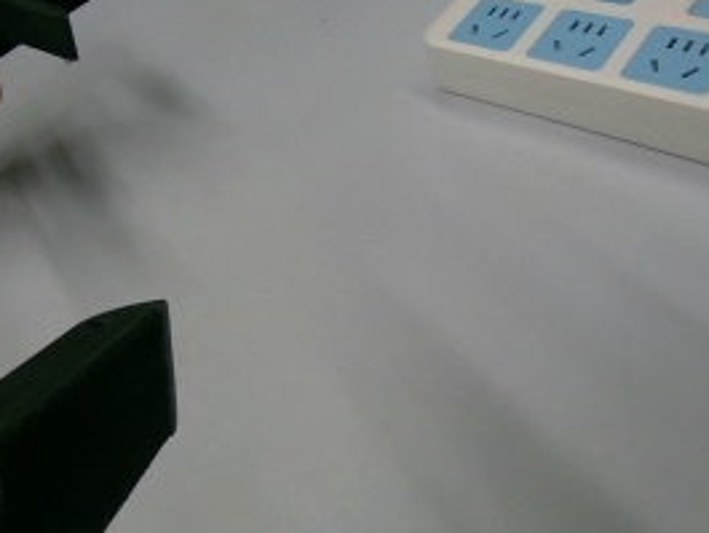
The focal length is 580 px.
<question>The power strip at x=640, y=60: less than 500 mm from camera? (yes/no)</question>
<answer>Yes.</answer>
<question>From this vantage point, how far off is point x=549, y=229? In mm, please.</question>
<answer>About 228 mm.</answer>
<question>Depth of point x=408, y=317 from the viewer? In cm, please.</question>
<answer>About 22.8 cm.</answer>
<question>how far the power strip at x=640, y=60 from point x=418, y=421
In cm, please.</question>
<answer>About 16.4 cm.</answer>
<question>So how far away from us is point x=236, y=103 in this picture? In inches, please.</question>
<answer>About 13.8 in.</answer>
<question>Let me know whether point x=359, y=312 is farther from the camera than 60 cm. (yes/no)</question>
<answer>No.</answer>
